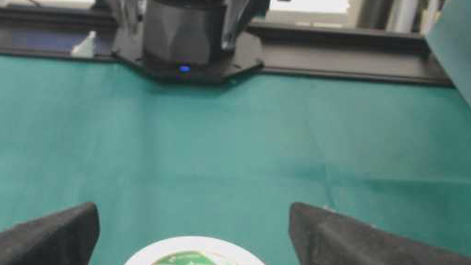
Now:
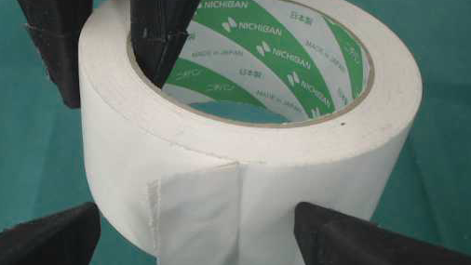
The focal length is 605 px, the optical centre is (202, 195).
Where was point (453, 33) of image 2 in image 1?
[376, 144]
